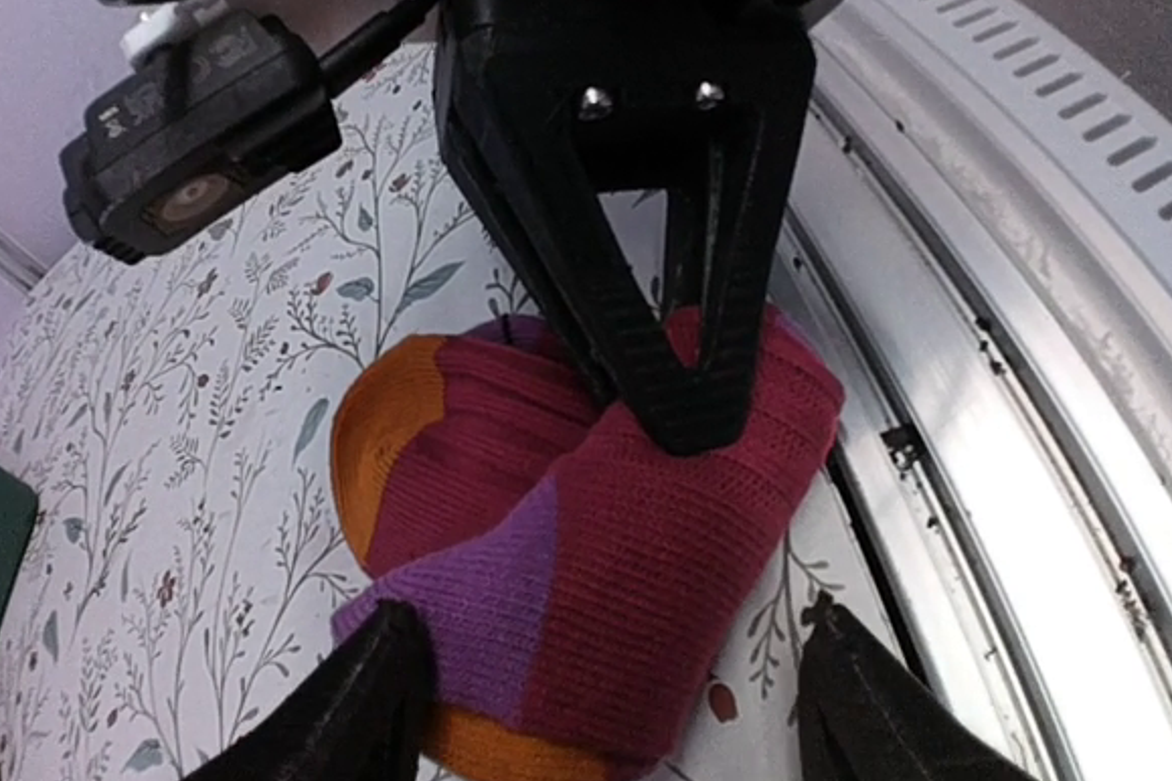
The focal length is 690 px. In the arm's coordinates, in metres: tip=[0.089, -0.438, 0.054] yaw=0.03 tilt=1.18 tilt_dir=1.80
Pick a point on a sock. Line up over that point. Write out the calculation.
Sock: pixel (579, 620)
Going straight down, the gripper lands at: (621, 645)
Error right in the picture ≈ -0.005 m
Error up in the picture ≈ 0.004 m
Picture right, in the arm's axes = (cos(yaw), sin(yaw)) = (cos(0.03), sin(0.03)) = (1.000, 0.030)
Picture up, in the arm's axes = (-sin(yaw), cos(yaw)) = (-0.030, 1.000)
Move = error right × picture right + error up × picture up = -0.005 × (1.000, 0.030) + 0.004 × (-0.030, 1.000) = (-0.005, 0.004) m
Goal = tip + move = (0.089, -0.438) + (-0.005, 0.004) = (0.084, -0.434) m
Length of the move = √((-0.005)² + 0.004²) = 0.006 m
Lined up before moving (within 0.02 m)? 0.006 < 0.02, so yes
